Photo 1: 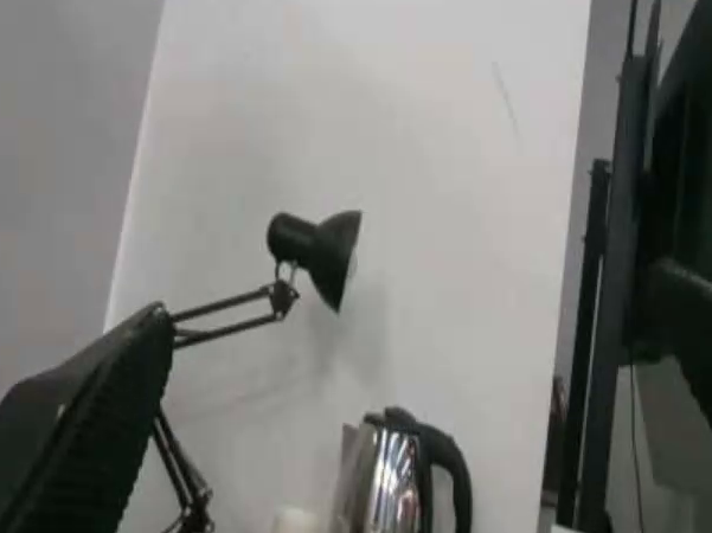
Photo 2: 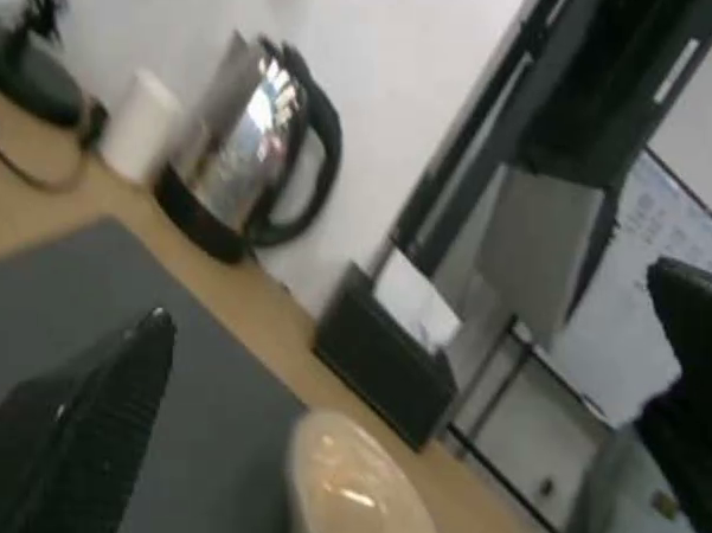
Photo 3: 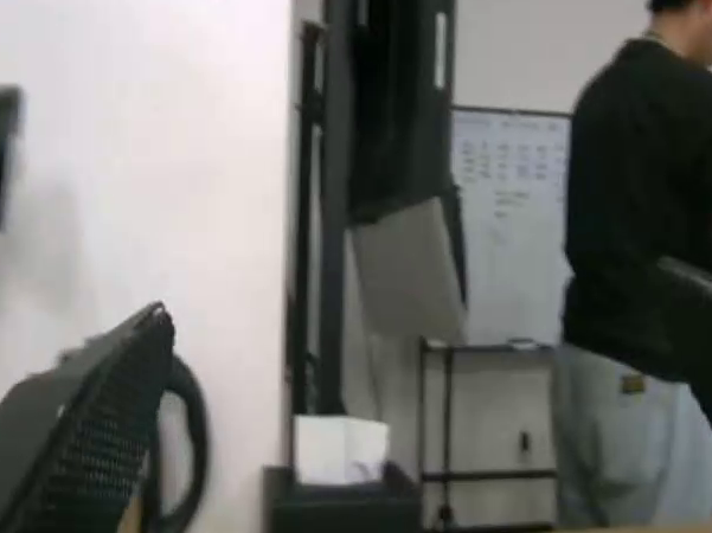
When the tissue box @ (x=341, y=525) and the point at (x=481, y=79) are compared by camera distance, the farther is the point at (x=481, y=79).
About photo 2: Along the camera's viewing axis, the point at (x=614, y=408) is 293.6 centimetres out.
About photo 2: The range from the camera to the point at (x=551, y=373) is 296.4 centimetres.
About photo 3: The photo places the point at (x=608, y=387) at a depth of 127.7 centimetres.
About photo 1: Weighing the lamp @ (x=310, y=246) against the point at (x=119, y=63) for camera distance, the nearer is the lamp @ (x=310, y=246).
